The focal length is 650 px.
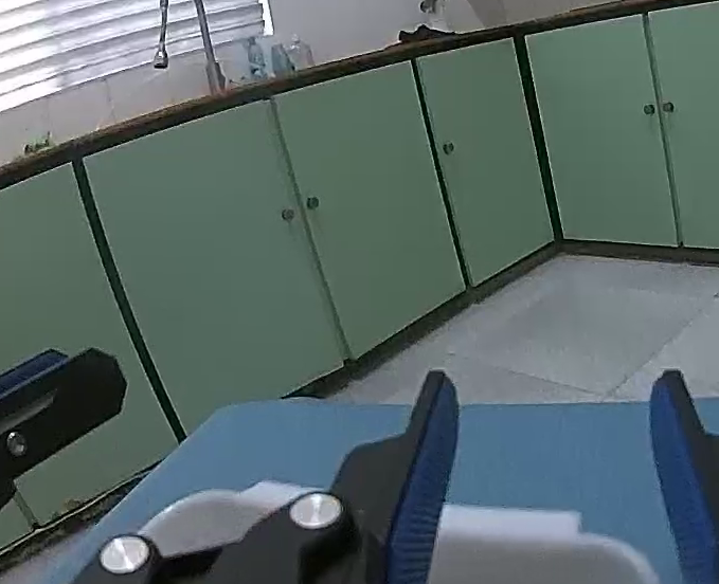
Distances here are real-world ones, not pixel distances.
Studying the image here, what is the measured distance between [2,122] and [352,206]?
106.2 centimetres

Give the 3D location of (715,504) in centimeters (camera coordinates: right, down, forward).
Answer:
(4.9, 3.2, 8.0)

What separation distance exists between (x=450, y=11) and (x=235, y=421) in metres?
2.227

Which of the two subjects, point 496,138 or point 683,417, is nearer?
point 683,417

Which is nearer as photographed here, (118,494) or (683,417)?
(683,417)

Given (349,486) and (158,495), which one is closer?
(349,486)

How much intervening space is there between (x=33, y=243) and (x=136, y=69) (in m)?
0.785

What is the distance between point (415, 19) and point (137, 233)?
1.449m

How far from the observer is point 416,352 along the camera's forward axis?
174.7 centimetres

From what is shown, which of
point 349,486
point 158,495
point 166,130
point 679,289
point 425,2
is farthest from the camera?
point 425,2

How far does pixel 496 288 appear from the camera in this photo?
198.2cm

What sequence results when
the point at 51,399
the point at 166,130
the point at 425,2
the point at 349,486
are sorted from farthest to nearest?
the point at 425,2
the point at 166,130
the point at 51,399
the point at 349,486

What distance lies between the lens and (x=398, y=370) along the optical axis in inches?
65.66

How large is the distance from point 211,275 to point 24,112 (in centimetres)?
80.7

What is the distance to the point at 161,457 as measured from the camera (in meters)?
1.465

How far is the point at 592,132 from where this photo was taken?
1.806m

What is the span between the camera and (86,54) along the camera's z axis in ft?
5.668

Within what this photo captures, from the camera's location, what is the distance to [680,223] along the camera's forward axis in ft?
5.510

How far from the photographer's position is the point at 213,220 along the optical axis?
4.780ft

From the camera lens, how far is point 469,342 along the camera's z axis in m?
1.704

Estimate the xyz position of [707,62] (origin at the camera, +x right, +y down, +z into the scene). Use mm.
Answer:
(856, -583, 1399)

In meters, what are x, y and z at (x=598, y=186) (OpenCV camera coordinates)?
(0.724, -0.322, 1.875)

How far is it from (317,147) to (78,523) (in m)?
1.068
